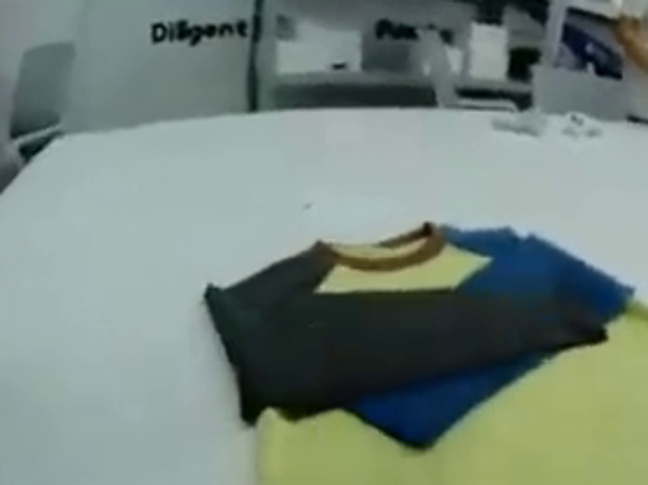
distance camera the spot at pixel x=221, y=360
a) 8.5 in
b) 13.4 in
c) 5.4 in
b
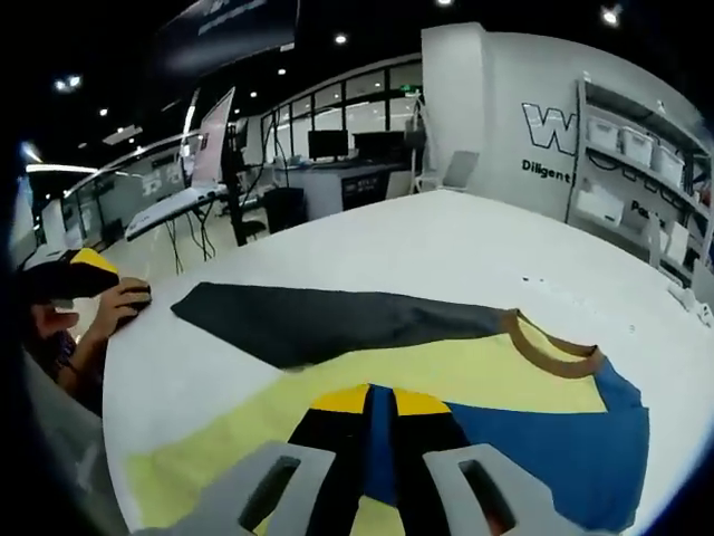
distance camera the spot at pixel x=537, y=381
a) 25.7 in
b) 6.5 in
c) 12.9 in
b
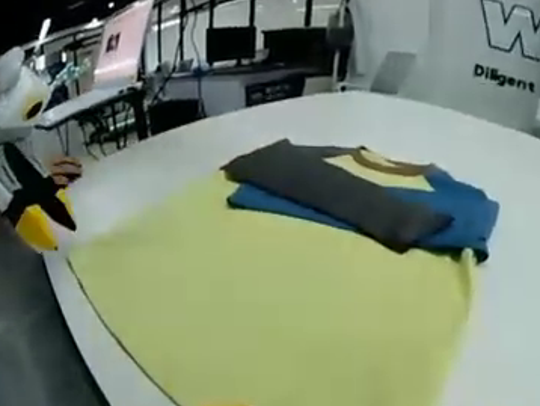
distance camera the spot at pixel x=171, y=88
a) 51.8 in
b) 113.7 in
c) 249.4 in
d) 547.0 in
b
